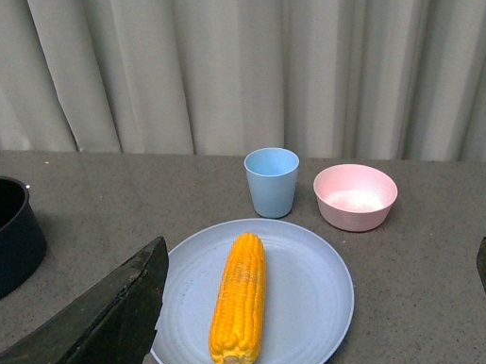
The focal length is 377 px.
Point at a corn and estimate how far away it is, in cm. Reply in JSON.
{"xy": [239, 297], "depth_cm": 36.7}
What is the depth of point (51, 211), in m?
0.58
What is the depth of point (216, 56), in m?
0.63
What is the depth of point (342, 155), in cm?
72.6
